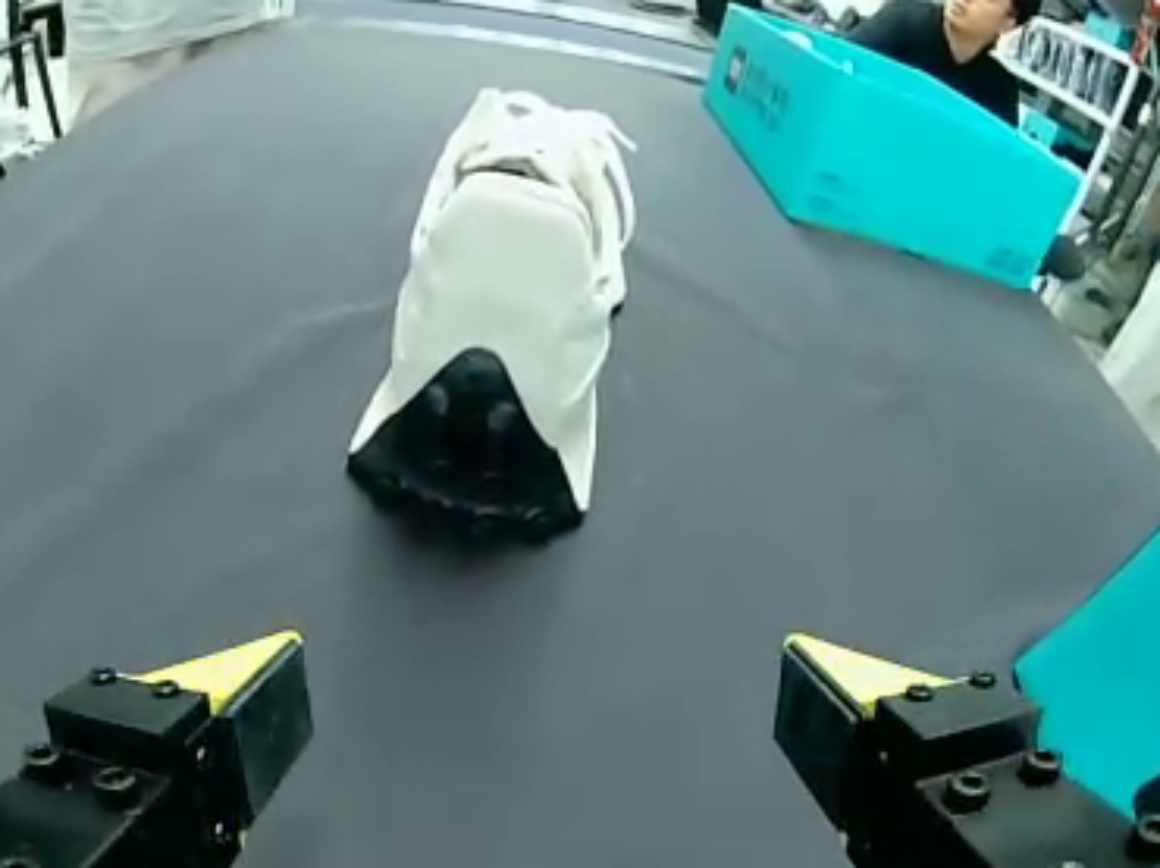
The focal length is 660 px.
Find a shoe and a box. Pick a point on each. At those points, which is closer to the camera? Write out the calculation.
Shoe: at (474, 437), depth: about 20.0 cm
Box: at (870, 151), depth: about 46.4 cm
Compare the depths: 20.0 < 46.4
Closer to the camera: shoe
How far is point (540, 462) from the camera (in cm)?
21.9
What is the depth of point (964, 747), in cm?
6.1
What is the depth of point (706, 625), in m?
0.218
